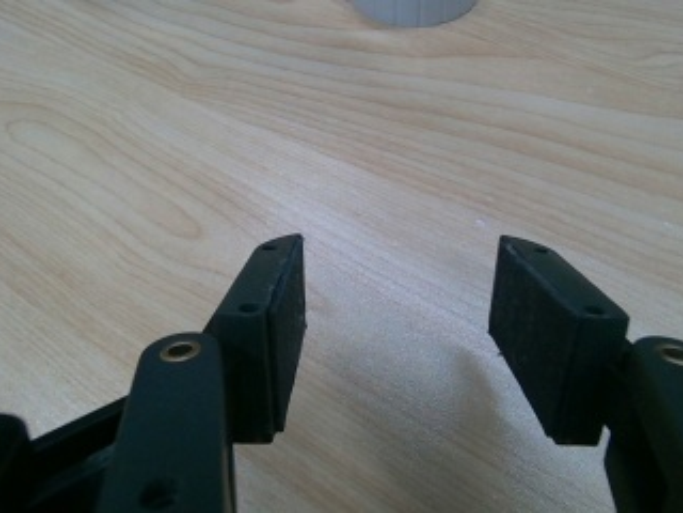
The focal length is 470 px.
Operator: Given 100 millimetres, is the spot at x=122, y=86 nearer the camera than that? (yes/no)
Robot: no
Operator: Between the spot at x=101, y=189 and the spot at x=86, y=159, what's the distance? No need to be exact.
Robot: roughly 18 millimetres
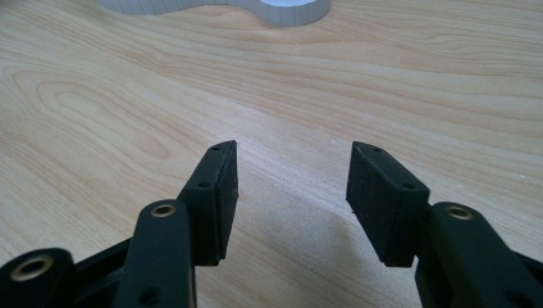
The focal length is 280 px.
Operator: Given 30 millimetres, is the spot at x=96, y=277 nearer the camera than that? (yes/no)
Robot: no
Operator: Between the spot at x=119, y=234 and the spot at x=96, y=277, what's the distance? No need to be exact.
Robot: roughly 69 millimetres
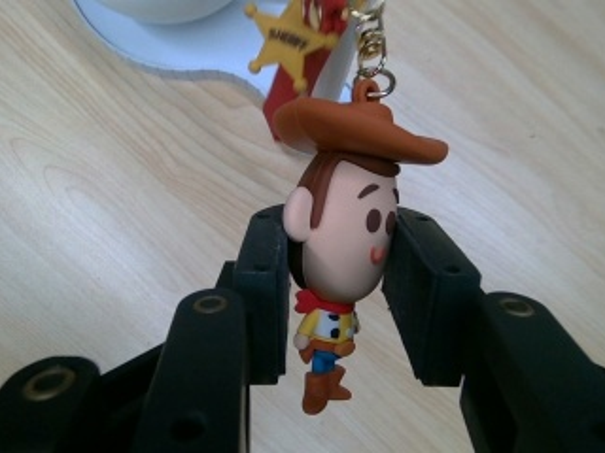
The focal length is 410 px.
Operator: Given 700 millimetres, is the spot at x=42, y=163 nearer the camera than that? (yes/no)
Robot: yes
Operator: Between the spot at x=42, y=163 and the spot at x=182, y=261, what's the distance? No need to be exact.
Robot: roughly 117 millimetres
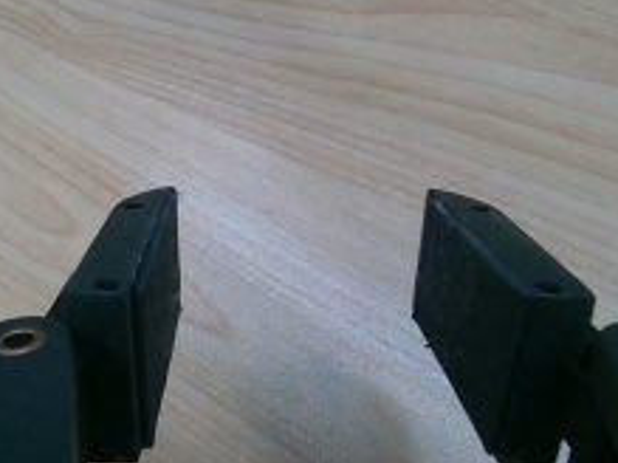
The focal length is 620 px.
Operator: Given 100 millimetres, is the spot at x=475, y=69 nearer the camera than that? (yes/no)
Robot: no
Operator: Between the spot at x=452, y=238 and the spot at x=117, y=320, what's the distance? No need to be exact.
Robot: roughly 50 millimetres
